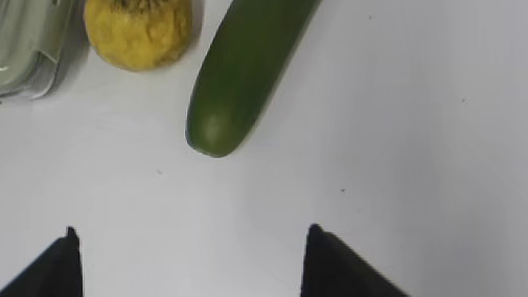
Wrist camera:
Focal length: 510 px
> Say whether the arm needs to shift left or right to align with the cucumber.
My answer: right.
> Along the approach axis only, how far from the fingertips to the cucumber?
8.6 inches.
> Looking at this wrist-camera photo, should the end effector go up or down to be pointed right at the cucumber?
Direction: up.
